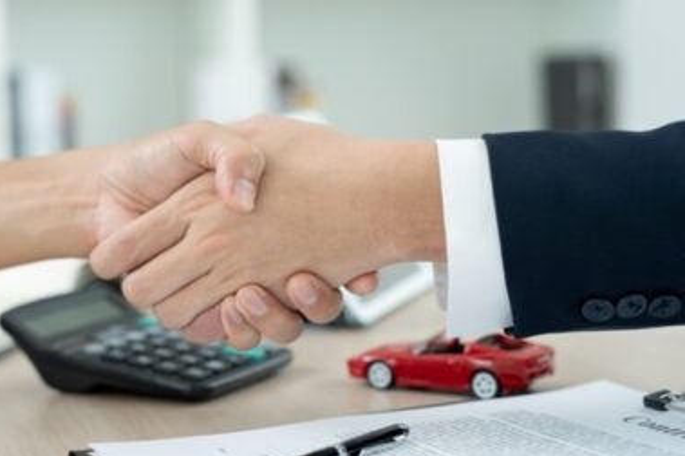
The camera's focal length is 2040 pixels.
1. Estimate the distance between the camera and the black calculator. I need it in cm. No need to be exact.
115
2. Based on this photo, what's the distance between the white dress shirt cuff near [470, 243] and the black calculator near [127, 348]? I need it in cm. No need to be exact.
21
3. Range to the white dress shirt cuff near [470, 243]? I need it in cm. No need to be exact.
107
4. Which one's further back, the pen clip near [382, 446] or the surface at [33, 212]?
surface at [33, 212]
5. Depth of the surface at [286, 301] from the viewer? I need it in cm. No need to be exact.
115
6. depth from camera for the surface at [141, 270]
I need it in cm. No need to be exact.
118
